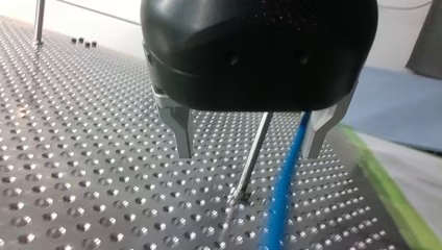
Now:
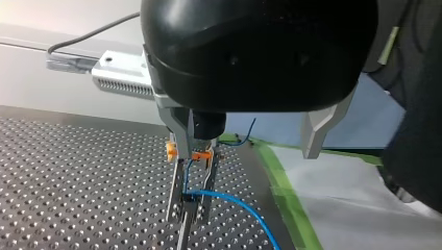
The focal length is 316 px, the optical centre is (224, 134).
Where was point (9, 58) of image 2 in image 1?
[113, 31]
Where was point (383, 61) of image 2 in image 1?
out of view
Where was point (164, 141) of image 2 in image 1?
hidden
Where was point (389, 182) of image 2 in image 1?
out of view
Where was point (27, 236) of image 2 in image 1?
[114, 115]
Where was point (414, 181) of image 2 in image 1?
out of view
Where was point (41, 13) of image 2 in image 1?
out of view
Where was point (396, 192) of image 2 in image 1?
out of view
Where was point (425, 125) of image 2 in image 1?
out of view
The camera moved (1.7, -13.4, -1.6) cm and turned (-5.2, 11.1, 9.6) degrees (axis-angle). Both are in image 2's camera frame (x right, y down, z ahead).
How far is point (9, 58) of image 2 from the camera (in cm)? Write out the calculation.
In image 1: (113, 31)
Lens distortion: small
Corrected for the turn = (113, 31) rotated by (5.2, -11.1, -9.6) degrees = (12, 14)
Parallax in y = 14 − 58 = -44 px
Pixels from centre = 14 − 134 = -120 px
Depth = (focal length × move down − pixels from centre × move ahead) / parallax = (316 × (-13.4) − (-120) × (-1.6)) / (-44) = (-4234.4 − 192) / (-44) = -4426.4 / (-44) = 100.6 cm
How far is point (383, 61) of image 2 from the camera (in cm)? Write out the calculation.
In image 1: out of view, so can't triangulate
Depth ≈ 109.4 cm
